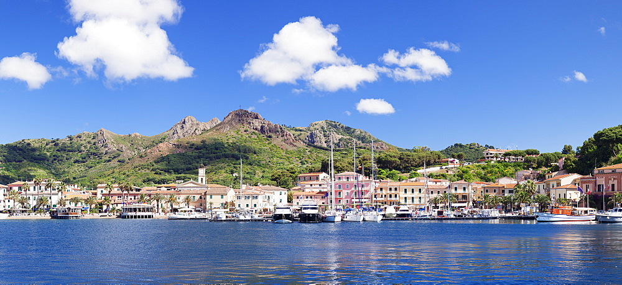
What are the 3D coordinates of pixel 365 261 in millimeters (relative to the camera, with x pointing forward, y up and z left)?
(40281, -8373, -3846)

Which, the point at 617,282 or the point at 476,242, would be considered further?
the point at 476,242

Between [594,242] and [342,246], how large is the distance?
79.1 feet

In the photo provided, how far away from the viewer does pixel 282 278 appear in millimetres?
32094

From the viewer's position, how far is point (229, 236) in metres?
66.7

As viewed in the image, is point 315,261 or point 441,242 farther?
point 441,242

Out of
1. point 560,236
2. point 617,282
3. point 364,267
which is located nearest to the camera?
point 617,282

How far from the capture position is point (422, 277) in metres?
32.2

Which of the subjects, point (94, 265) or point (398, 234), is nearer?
point (94, 265)

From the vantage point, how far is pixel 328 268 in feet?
119

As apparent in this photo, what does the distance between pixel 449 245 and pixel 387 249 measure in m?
7.83

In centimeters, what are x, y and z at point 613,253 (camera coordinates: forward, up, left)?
(4362, -850, -2316)

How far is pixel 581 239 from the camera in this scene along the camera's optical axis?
190ft

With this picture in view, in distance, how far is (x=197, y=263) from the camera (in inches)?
1559

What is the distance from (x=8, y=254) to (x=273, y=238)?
87.9 feet

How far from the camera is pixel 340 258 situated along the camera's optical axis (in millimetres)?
41875

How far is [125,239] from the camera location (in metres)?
62.8

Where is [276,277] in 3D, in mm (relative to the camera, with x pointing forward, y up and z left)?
(32594, -7700, 1974)

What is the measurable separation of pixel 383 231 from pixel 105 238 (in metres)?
34.2

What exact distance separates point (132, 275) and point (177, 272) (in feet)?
8.72

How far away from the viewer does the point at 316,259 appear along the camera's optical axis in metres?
41.6

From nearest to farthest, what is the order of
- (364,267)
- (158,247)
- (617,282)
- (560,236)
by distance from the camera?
1. (617,282)
2. (364,267)
3. (158,247)
4. (560,236)

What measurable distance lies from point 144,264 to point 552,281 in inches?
1034
